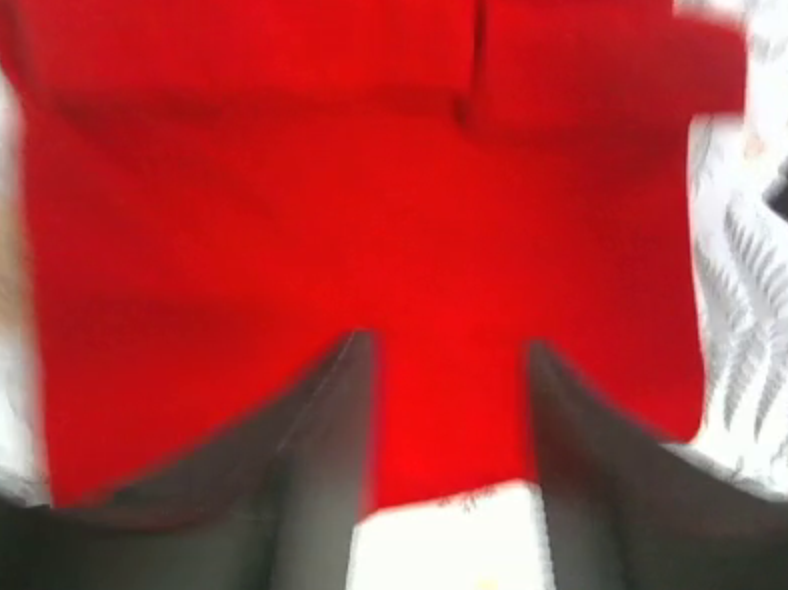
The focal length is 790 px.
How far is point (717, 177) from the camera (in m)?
0.307
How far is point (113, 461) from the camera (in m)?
0.215
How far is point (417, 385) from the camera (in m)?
0.251
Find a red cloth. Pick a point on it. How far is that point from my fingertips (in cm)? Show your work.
Where the fingertips would meet: at (443, 354), depth ≈ 14.9 cm
Red cloth: at (349, 57), depth ≈ 23.2 cm
Forward = object depth − fingertip depth = 23.2 − 14.9 = 8.3 cm
Right of the fingertips ≈ -2.9 cm
Down from the fingertips ≈ -7.8 cm
Straight-line distance = √(forward² + right² + down²) = √(8.3² + (-2.9)² + (-7.8)²) = 11.8 cm
